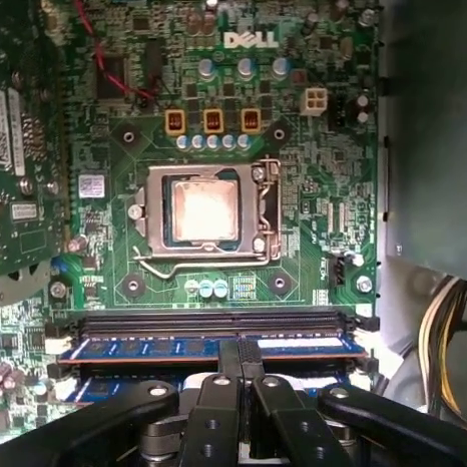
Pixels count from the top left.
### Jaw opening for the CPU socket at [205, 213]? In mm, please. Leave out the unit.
52

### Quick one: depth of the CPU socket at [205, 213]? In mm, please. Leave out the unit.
198

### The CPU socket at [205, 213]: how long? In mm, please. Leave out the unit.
74

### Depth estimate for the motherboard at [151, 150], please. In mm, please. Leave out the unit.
200

